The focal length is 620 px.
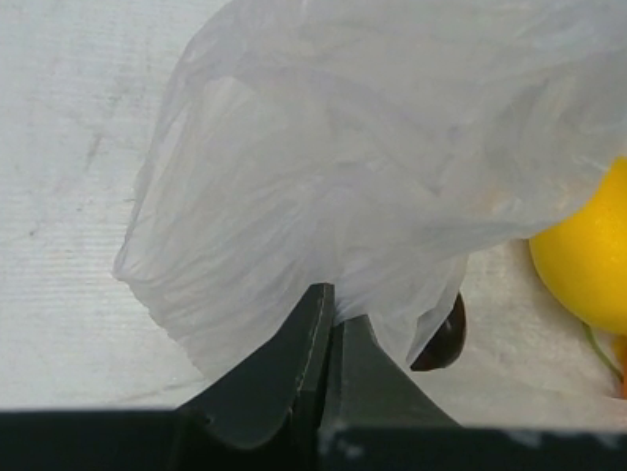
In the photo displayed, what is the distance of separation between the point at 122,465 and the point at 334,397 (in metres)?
0.054

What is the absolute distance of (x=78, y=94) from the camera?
0.302 m

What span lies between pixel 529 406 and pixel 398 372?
23.3 cm

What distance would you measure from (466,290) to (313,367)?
8.88 inches

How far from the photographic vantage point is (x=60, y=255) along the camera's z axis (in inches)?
11.34

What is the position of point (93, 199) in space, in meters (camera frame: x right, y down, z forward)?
(-0.101, -0.016, 0.294)

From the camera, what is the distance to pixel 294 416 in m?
0.076

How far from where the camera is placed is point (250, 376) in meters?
0.092

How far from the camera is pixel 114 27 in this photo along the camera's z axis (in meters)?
0.310

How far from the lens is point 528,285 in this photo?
12.31 inches

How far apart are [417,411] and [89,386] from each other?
9.27 inches

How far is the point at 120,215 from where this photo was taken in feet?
0.966

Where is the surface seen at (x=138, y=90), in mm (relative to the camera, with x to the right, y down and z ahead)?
(-84, -70, 306)

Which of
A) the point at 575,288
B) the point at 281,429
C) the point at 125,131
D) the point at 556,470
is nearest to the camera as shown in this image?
the point at 556,470

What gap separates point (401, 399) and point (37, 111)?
0.270m

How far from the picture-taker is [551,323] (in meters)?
0.311

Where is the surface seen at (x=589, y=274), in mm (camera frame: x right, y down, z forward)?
(125, 18, 272)

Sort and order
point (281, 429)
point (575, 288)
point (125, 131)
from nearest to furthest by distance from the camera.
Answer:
point (281, 429)
point (575, 288)
point (125, 131)

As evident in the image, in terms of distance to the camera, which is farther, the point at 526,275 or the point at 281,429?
the point at 526,275

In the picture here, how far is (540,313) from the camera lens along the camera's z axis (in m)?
0.311

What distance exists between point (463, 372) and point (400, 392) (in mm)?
227

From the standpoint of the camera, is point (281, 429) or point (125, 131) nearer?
point (281, 429)

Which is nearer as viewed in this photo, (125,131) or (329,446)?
(329,446)
